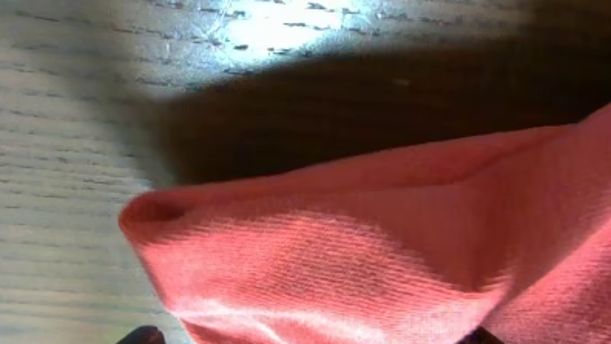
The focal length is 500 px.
Q: Estimate the distance that separates pixel (x=553, y=192) and pixel (x=340, y=295). Use centimeters. Number only.
A: 3.8
Q: Can you tell how far pixel (x=60, y=284) is from the camera in centimeters? Number only.
A: 12.8
Q: i need the depth for pixel (x=553, y=192)
Use centimeters. Number only.
A: 7.7
Q: What depth does the camera see pixel (x=91, y=241) at in centimeters? Number only.
A: 11.5
Q: Pixel (x=340, y=295) is less than 6cm from camera, true?
A: No.
Q: Depth reading at pixel (x=164, y=246) in centimeters? Number only.
A: 8.3
Q: 20cm: is pixel (x=155, y=153) farther than that from the camera?
A: No.
